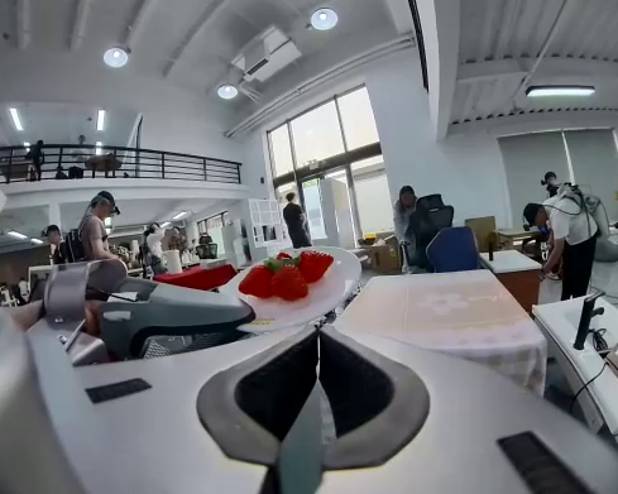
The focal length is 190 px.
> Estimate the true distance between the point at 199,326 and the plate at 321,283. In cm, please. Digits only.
10.8
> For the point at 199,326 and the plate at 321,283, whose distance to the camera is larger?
plate at 321,283
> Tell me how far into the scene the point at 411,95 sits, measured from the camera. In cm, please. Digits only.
307.9
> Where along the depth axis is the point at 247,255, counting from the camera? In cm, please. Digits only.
572.2
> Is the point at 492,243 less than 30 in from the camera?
no
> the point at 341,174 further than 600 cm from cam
no
